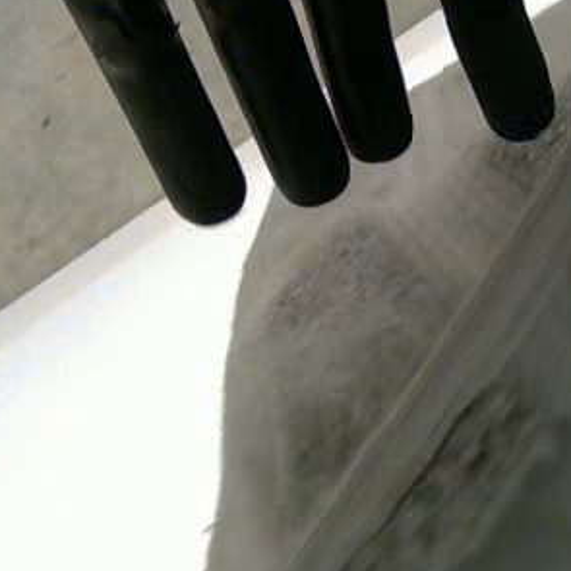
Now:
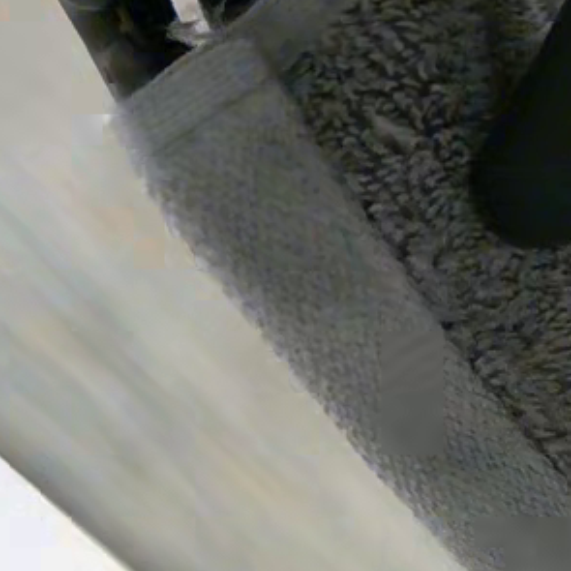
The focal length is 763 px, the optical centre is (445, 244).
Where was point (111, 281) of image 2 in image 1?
out of view
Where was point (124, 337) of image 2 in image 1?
out of view
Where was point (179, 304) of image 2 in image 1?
out of view
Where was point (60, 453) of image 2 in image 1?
out of view
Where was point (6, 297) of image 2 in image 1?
out of view
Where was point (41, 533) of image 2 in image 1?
out of view
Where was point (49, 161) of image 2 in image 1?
out of view
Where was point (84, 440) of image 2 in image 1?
out of view
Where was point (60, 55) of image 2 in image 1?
out of view
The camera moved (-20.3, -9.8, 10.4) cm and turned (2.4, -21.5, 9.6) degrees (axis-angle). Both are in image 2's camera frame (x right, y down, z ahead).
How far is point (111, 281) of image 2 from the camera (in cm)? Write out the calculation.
Same point in image 1: out of view, so can't triangulate
Depth by eye: about 52.7 cm
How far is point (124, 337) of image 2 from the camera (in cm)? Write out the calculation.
Same point in image 1: out of view, so can't triangulate
Depth by eye: about 53.1 cm
